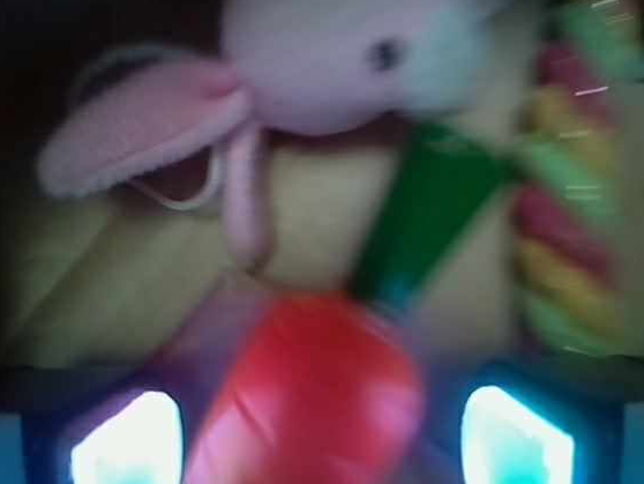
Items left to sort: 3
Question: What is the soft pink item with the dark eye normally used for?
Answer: Playing and cuddling

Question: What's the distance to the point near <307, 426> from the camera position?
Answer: 5.8 centimetres.

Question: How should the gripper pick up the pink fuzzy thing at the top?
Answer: Squeeze it gently around its body and keep the thin loop from snagging.

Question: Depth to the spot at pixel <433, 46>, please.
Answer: 5.7 centimetres.

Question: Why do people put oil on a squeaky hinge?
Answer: Oil reduces the friction between the moving parts, which stops the squeak.

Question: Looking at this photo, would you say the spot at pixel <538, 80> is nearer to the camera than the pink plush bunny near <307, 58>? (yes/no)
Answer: No.

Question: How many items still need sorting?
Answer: There are 3 items left to sort.

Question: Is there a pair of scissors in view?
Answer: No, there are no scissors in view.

